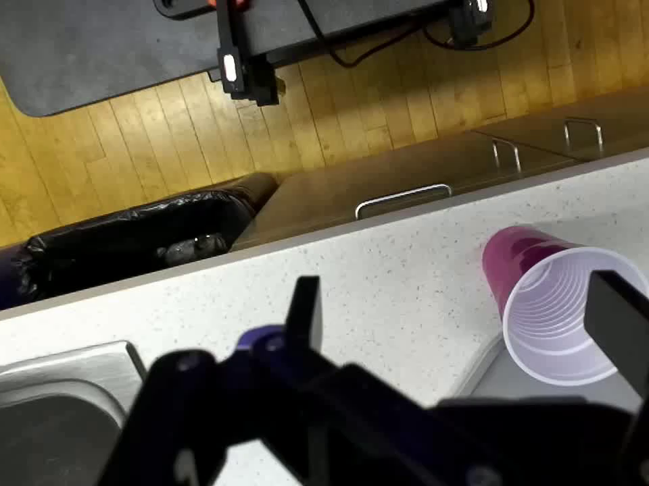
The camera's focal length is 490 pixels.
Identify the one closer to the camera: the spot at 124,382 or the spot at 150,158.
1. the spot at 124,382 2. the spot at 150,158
1. the spot at 124,382
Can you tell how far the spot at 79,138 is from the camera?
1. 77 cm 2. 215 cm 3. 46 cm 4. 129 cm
4. 129 cm
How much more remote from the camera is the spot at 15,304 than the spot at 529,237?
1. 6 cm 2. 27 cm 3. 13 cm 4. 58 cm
4. 58 cm
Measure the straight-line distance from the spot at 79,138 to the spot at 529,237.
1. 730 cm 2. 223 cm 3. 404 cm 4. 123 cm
4. 123 cm
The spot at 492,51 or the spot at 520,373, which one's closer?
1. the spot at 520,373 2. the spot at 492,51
1. the spot at 520,373
